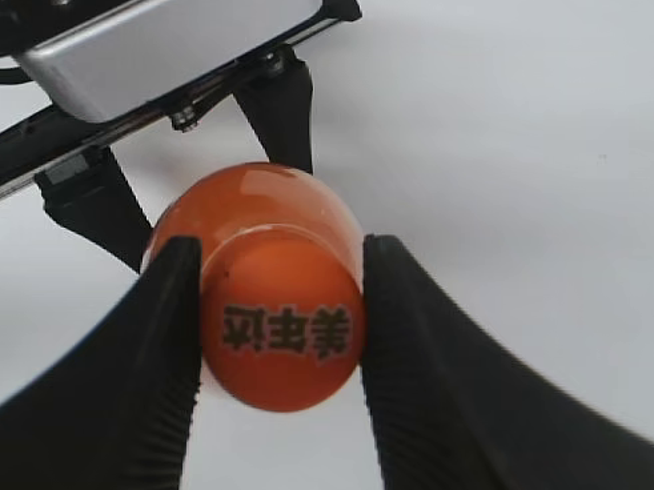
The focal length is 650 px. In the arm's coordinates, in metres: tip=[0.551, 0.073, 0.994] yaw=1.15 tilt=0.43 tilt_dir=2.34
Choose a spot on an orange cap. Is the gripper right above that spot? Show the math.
Orange cap: at (284, 325)
Spot straight below the gripper: (284, 288)
Error right in the picture ≈ -0.002 m
Error up in the picture ≈ -0.003 m
Picture right, in the arm's axes = (cos(yaw), sin(yaw)) = (cos(1.15), sin(1.15)) = (0.408, 0.913)
Picture up, in the arm's axes = (-sin(yaw), cos(yaw)) = (-0.913, 0.408)
Move = error right × picture right + error up × picture up = -0.002 × (0.408, 0.913) + (-0.003) × (-0.913, 0.408) = (0.002, -0.003) m
Target = tip + move = (0.551, 0.073) + (0.002, -0.003) = (0.553, 0.070) m
Length of the move = √(0.002² + (-0.003)²) = 0.004 m
Lined up (within 0.02 m)? 0.004 < 0.02, so yes
